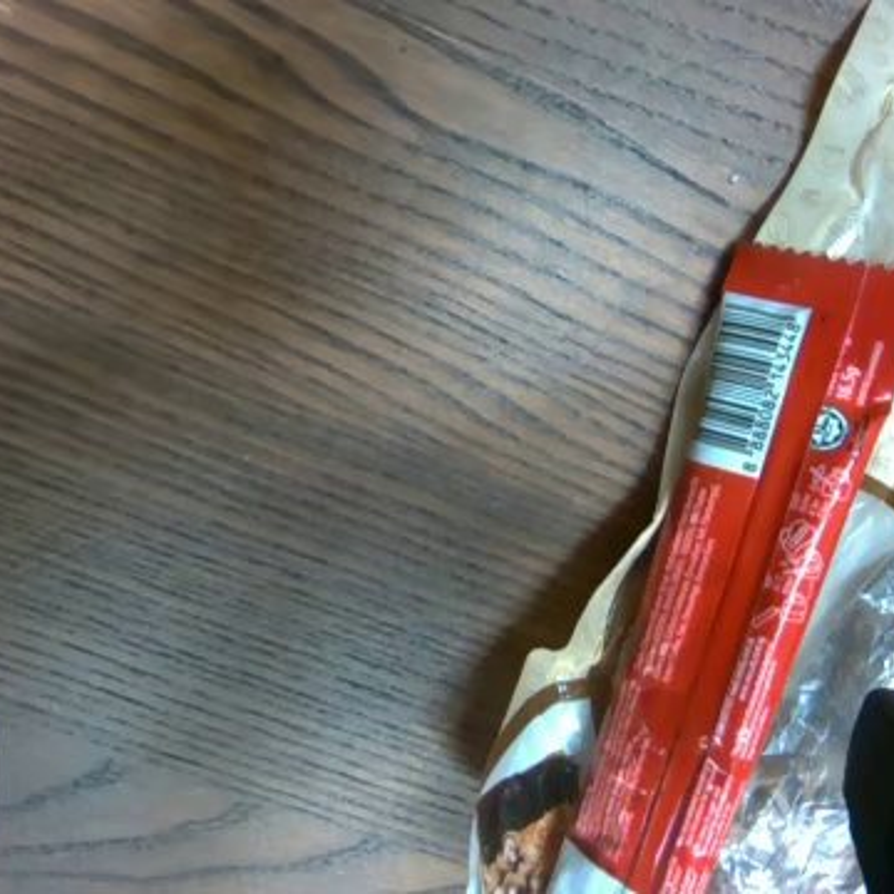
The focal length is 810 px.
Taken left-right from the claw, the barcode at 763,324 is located 66 mm to the right.
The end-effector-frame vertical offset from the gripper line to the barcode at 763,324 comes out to 27 mm up.
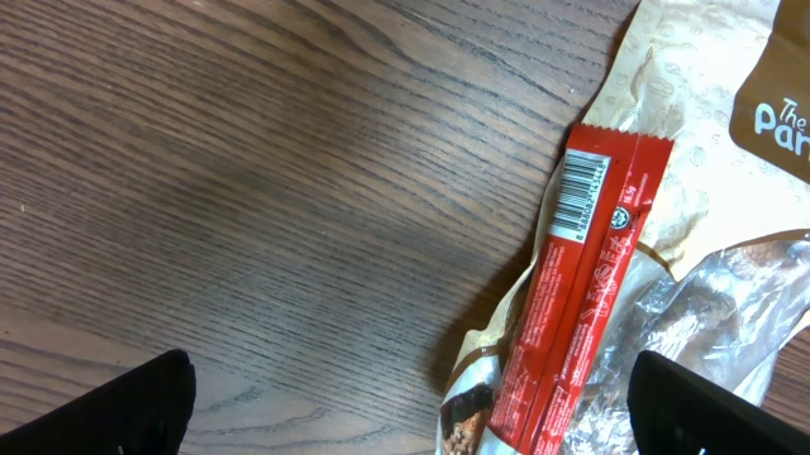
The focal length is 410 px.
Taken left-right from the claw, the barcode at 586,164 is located 66 mm to the right.
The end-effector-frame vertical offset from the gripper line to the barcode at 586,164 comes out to 27 mm up.
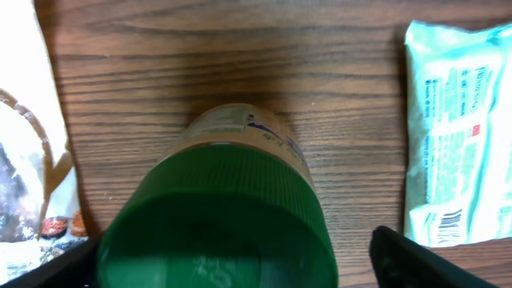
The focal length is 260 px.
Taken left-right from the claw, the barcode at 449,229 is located 108 mm to the right.
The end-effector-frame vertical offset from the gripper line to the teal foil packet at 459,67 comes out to 55 mm up.
